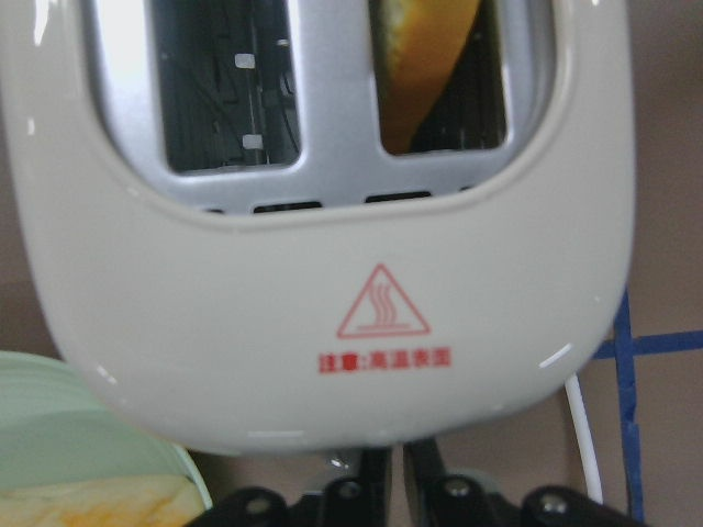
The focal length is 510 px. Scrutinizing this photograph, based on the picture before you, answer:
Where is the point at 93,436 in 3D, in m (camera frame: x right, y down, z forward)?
(-0.126, 0.084, 0.241)

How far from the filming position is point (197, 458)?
25.0cm

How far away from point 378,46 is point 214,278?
0.175 feet

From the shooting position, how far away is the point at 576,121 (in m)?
0.100

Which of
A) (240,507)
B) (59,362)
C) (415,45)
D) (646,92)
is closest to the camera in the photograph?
(415,45)

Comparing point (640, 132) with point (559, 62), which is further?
point (640, 132)

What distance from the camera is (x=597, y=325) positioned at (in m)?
0.104

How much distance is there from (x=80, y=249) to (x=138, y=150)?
0.84 inches

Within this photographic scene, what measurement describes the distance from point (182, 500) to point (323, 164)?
0.190 meters

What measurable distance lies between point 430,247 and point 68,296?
0.226 feet

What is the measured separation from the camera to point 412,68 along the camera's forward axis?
91mm

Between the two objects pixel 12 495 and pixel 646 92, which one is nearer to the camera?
pixel 12 495

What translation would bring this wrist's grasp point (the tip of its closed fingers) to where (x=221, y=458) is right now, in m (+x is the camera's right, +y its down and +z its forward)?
(-0.078, 0.038, 0.091)

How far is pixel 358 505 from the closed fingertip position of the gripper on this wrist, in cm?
5.4

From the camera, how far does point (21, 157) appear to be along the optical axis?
0.096 m

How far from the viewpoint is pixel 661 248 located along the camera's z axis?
26.9cm

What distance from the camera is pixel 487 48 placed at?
0.105 m

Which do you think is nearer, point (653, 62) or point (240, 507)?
point (240, 507)

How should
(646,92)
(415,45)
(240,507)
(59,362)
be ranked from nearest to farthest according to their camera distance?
(415,45) → (240,507) → (59,362) → (646,92)

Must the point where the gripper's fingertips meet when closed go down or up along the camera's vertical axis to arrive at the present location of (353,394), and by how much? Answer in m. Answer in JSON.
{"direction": "up", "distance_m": 0.034}

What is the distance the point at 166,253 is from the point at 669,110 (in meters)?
0.277

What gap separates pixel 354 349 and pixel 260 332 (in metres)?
0.018

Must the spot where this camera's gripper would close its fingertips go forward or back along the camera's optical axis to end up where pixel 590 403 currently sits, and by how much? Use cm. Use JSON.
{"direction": "forward", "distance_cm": 10.7}

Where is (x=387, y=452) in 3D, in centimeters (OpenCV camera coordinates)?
(0.8, 5.1, 13.5)

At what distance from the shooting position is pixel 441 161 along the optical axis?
0.102m

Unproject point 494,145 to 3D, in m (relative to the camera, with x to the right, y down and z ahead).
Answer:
(0.028, -0.024, 0.105)

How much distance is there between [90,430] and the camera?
241mm
